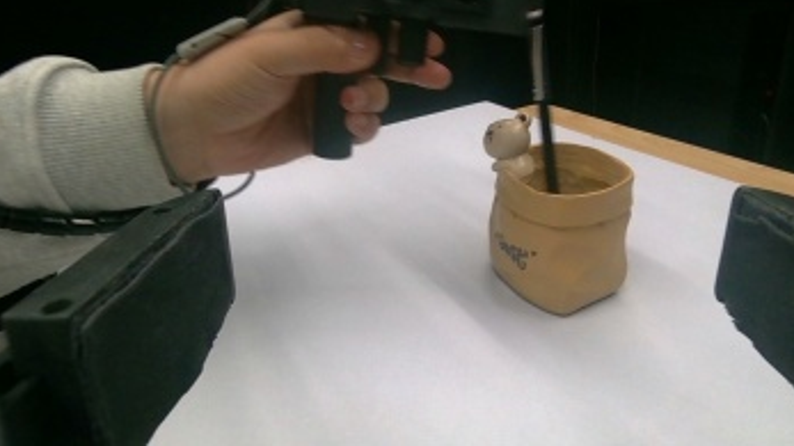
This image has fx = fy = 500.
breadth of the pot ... 7.7 centimetres
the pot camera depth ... 25.9 centimetres
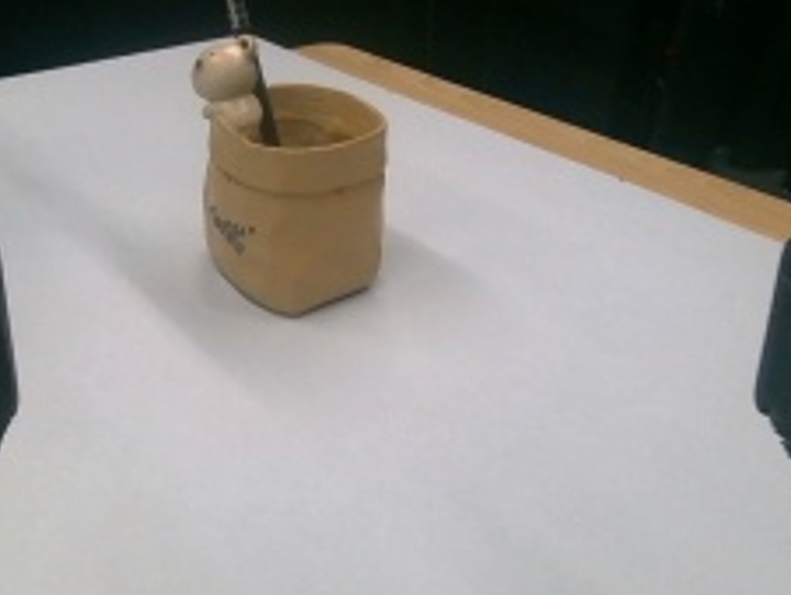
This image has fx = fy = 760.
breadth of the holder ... 7.6 centimetres
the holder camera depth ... 29.8 centimetres
